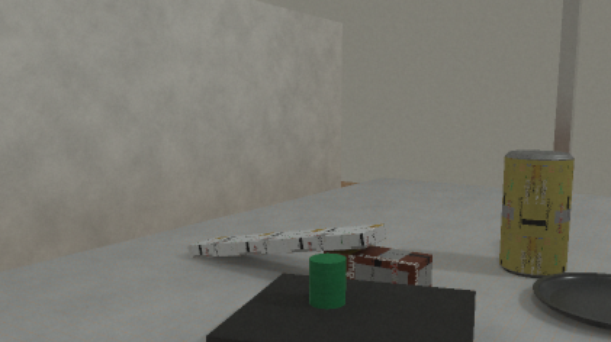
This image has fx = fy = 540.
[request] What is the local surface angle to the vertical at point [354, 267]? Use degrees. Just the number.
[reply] 0
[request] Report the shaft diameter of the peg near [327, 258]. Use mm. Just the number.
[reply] 25
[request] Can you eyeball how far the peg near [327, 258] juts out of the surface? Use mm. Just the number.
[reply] 31
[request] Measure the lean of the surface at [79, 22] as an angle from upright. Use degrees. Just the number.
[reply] 0
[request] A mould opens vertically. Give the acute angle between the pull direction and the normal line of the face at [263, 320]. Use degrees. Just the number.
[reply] 0
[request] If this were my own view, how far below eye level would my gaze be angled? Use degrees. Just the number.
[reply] 7
